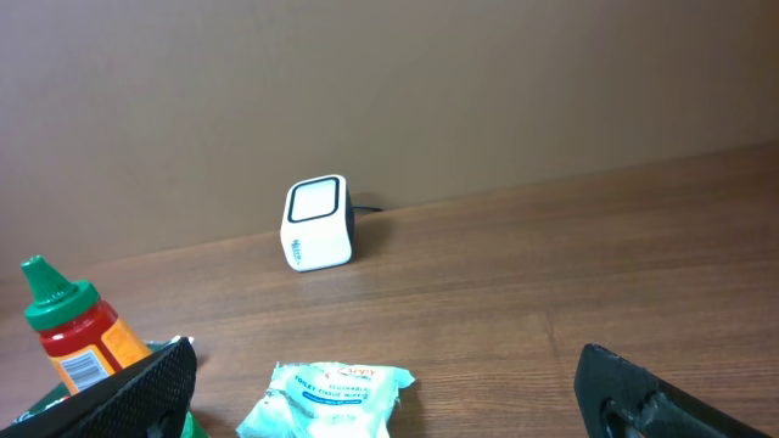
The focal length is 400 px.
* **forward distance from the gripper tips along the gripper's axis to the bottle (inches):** 5.2
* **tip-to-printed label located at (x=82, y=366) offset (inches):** 8.1 left, 5.1 down, 4.9 forward
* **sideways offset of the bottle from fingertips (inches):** 7.9 left
